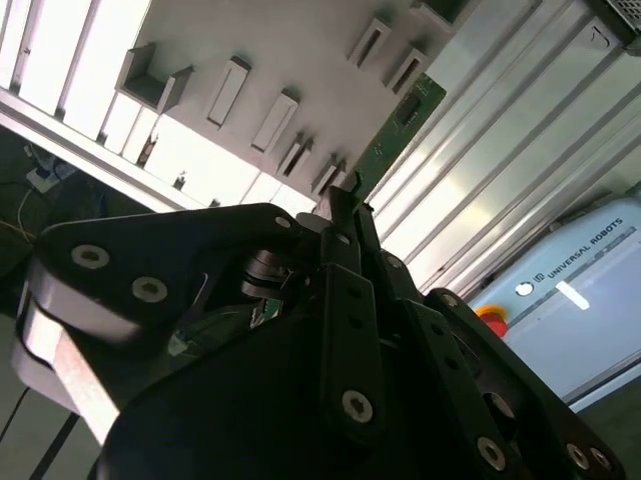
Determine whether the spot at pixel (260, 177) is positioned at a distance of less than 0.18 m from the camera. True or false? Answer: False.
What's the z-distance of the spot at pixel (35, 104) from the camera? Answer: 0.353 m.
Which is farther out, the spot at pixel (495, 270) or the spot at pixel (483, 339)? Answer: The spot at pixel (495, 270).
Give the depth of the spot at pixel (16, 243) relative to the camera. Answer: 1.424 m.
